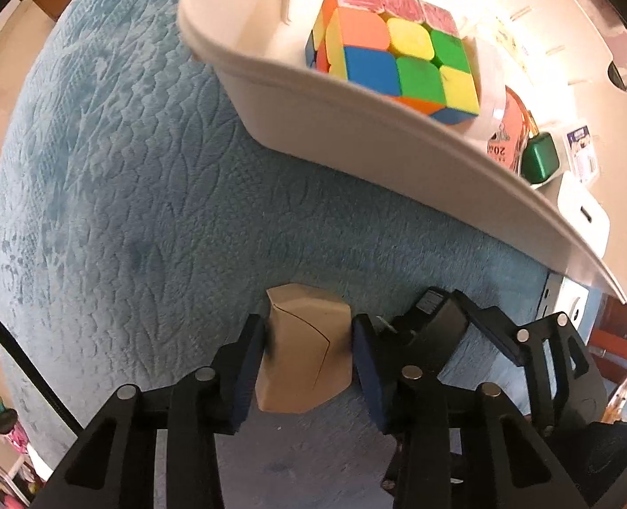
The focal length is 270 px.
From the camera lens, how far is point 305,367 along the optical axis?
10.3cm

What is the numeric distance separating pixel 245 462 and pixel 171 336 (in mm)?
98

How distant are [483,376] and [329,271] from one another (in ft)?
0.489

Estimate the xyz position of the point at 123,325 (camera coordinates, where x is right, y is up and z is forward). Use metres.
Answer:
(-0.093, -0.036, 0.106)

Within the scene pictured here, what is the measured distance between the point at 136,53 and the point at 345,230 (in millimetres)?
145

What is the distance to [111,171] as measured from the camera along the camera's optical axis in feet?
0.315

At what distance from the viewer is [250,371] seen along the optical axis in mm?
84

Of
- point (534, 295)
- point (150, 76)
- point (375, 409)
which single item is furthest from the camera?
point (534, 295)

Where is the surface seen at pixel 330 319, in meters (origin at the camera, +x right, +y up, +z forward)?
(0.007, -0.025, 0.103)

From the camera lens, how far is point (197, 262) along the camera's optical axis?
0.363ft

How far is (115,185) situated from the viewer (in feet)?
0.320

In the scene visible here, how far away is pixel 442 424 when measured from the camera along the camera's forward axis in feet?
0.167

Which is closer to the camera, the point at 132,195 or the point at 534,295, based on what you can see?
the point at 132,195

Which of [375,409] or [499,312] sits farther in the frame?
[499,312]

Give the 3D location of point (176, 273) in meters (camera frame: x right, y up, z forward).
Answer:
(-0.061, -0.009, 0.109)

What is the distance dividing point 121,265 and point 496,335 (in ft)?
0.584

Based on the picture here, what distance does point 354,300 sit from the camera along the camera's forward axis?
0.127 metres

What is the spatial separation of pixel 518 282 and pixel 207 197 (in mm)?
201

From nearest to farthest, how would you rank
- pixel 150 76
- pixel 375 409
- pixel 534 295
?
pixel 375 409, pixel 150 76, pixel 534 295

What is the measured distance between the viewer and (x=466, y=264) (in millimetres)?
139

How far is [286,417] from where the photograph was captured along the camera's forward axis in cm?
13.0

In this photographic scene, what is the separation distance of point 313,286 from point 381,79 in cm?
8.9

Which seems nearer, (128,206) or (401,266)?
(128,206)
